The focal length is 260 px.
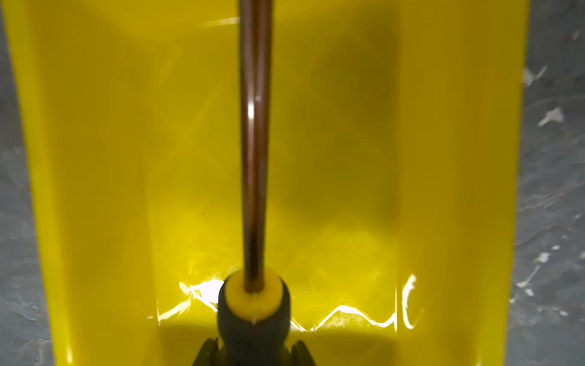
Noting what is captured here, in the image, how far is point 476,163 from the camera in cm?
9.9

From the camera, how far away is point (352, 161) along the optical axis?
16.3 cm

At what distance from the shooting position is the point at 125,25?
0.463ft

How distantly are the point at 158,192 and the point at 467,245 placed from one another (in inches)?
6.46

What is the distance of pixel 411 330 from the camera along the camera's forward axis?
16.0 cm

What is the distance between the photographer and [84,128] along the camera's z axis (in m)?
0.110

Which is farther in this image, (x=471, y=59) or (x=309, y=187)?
(x=309, y=187)

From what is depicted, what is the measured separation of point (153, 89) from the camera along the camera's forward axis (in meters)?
0.158

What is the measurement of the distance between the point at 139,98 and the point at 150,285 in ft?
0.377

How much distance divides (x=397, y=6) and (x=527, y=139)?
0.323 ft

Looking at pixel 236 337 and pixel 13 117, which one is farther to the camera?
pixel 13 117

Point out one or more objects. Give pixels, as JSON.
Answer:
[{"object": "screwdriver", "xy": [254, 130]}]

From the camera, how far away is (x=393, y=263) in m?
0.167

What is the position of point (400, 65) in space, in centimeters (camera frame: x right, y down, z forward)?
(5.8, -6.0, 16.0)

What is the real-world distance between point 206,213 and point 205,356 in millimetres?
104

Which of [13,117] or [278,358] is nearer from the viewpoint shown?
[278,358]

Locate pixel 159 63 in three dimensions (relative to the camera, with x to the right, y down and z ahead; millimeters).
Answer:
(-83, -69, 157)

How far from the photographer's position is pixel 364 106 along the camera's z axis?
16.1cm
